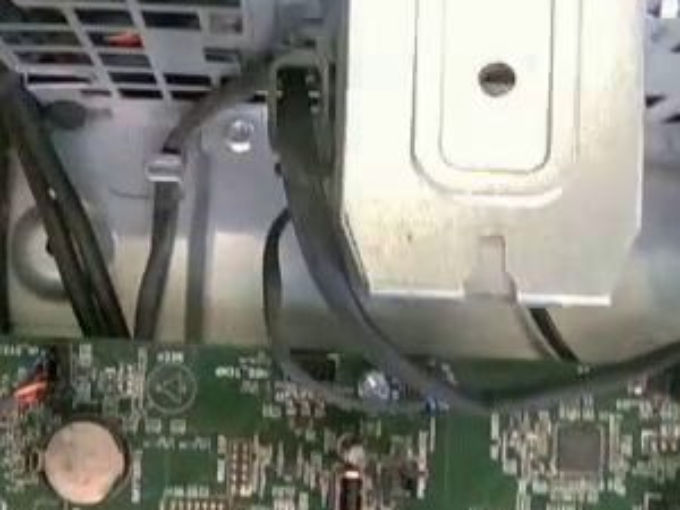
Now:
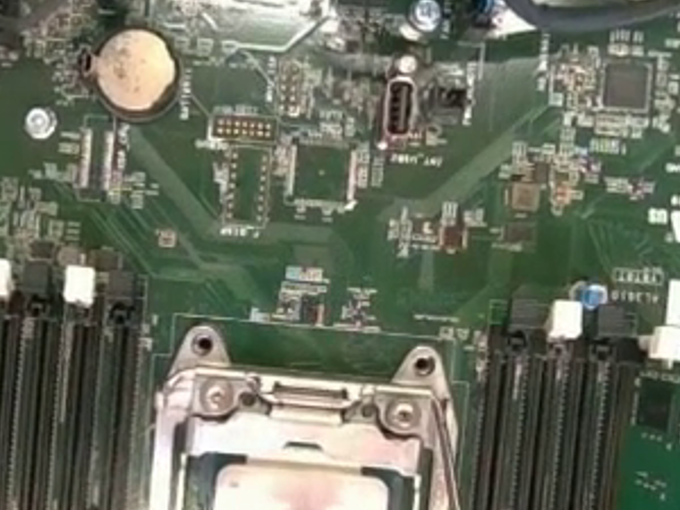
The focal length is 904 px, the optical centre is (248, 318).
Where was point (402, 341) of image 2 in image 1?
out of view
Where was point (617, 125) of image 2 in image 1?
[572, 490]
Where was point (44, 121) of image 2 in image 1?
out of view
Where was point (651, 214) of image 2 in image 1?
out of view
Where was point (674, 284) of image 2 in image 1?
out of view
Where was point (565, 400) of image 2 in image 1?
out of view
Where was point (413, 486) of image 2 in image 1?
out of view
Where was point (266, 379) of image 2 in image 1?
out of view
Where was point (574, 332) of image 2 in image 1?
out of view
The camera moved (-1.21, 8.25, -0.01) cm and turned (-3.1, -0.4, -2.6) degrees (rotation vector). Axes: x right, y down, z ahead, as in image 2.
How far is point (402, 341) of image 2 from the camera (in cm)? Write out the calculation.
Match in image 1: out of view, so can't triangulate
Depth by eye ≈ 22.7 cm
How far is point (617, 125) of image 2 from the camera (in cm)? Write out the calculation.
Match in image 1: (572, 490)
Lens distortion: small
Corrected for the turn = (572, 490) rotated by (3.1, 0.4, 2.6) degrees = (569, 455)
Parallax in y = 455 - 125 = 330 px
Pixels from centre = 455 - 318 = 137 px
Depth = (focal length * move down - pixels from centre * move ahead) / parallax = (904 * 8.25 - 137 * (-0.01)) / 330 = (7458 - (-1.37)) / 330 = 7459.37 / 330 = 22.6 cm
